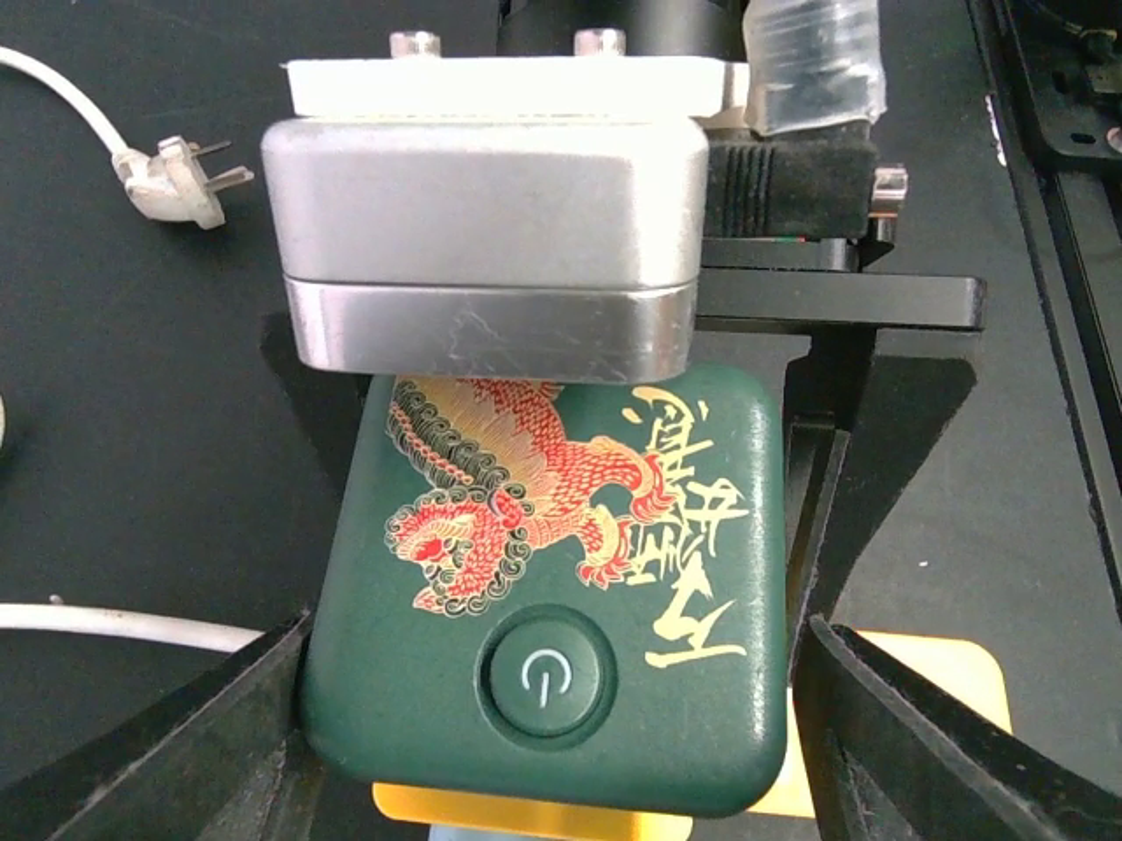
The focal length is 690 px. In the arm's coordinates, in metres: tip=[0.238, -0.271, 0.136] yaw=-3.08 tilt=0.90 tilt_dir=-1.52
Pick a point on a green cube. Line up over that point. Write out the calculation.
Green cube: pixel (579, 579)
Spot straight below the gripper: (567, 663)
Gap right in the picture ≈ 0.001 m
Gap up in the picture ≈ 0.008 m
Picture right, in the arm's axes = (cos(yaw), sin(yaw)) = (cos(-3.08), sin(-3.08)) = (-0.998, -0.062)
Picture up, in the arm's axes = (-sin(yaw), cos(yaw)) = (0.062, -0.998)
Move = gap right × picture right + gap up × picture up = 0.001 × (-0.998, -0.062) + 0.008 × (0.062, -0.998) = (-0.001, -0.008) m
Target = tip + move = (0.238, -0.271) + (-0.001, -0.008) = (0.237, -0.279) m
Distance to move = √((-0.001)² + (-0.008)²) = 0.008 m
Lined up before moving (within 0.02 m)? 0.008 < 0.02, so yes
